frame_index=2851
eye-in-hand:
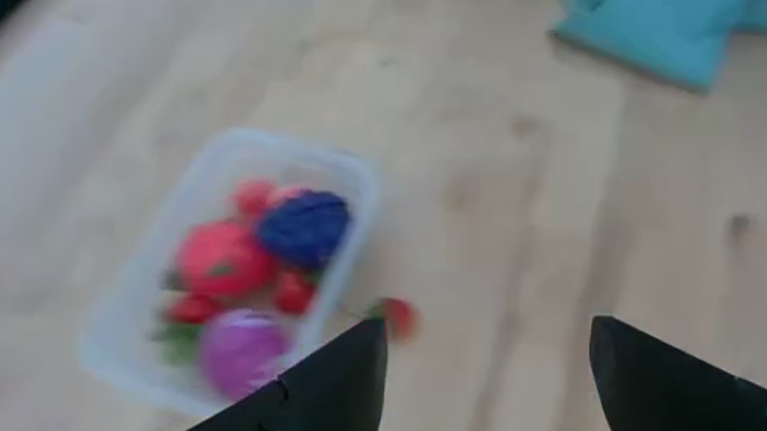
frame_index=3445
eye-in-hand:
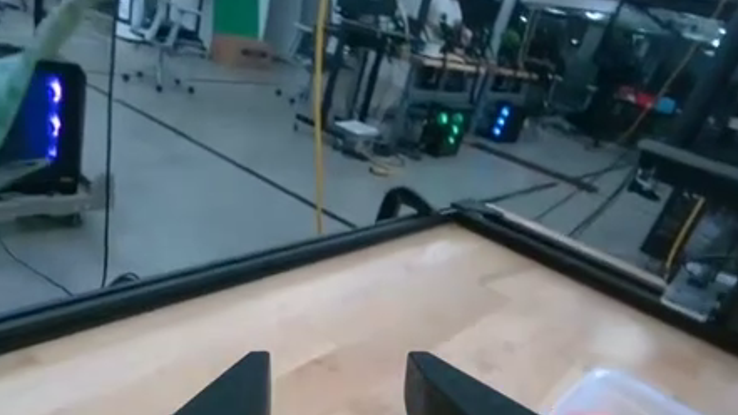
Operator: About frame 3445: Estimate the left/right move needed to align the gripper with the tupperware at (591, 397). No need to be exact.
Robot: 207 millimeters right
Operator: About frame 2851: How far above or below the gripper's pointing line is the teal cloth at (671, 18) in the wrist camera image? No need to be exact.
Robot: 104 millimeters up
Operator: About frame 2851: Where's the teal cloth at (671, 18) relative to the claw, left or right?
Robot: right
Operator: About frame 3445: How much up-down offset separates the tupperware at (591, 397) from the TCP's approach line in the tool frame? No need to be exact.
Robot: 156 millimeters down
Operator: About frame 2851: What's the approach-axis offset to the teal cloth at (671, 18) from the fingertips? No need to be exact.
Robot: 339 millimeters
